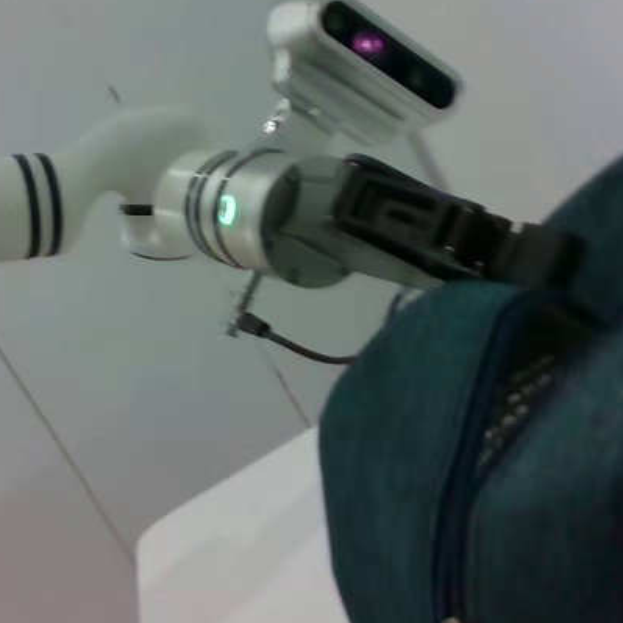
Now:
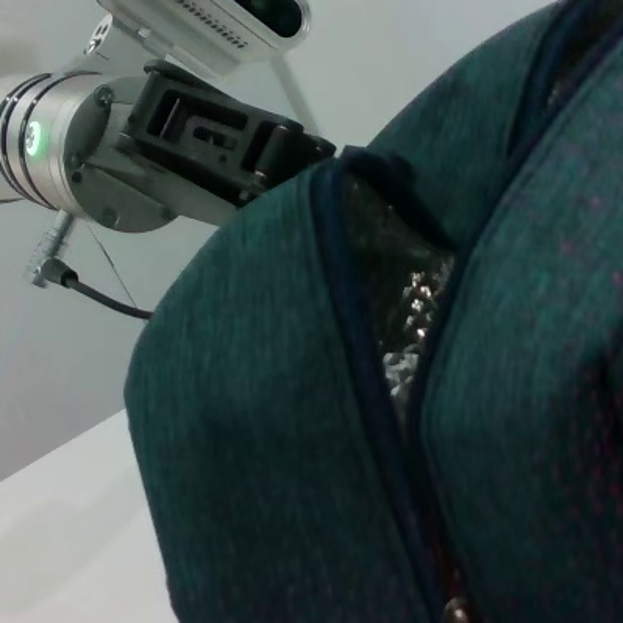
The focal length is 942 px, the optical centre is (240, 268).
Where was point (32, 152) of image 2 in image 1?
[225, 221]
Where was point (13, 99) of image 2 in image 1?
[203, 175]
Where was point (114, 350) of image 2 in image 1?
[246, 394]
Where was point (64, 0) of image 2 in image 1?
[196, 65]
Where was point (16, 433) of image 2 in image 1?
[154, 475]
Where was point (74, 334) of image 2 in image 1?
[207, 380]
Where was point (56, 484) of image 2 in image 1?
[223, 520]
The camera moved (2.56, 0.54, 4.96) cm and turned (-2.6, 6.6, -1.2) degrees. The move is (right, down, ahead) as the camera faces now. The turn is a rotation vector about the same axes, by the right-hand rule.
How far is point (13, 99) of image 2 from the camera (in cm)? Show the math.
Same point in image 1: (203, 175)
Lens distortion: small
Without the rotation = (203, 175) rotated by (2.6, -6.6, 1.2) degrees = (95, 128)
Parallax in x = 95 - 13 = 82 px
Pixels from centre = 95 - 240 = -145 px
Depth = (focal length × move right - pixels from centre × move ahead) / parallax = (942 × 2.56 - (-145) × 4.96) / 82 = (2411.52 - (-719.2)) / 82 = 3130.72 / 82 = 38.2 cm
